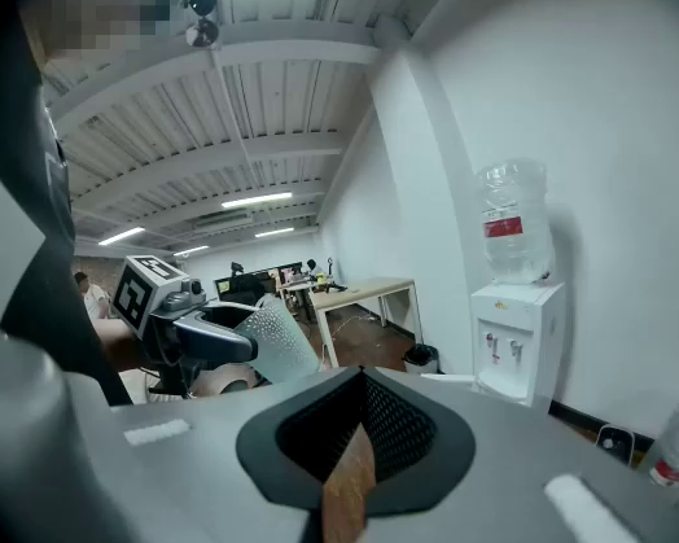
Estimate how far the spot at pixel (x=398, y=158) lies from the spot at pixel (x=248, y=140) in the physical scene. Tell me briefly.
Close to 227.9 centimetres.
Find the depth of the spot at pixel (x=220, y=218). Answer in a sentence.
I'd say 418.8 centimetres.
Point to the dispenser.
(x=513, y=338)
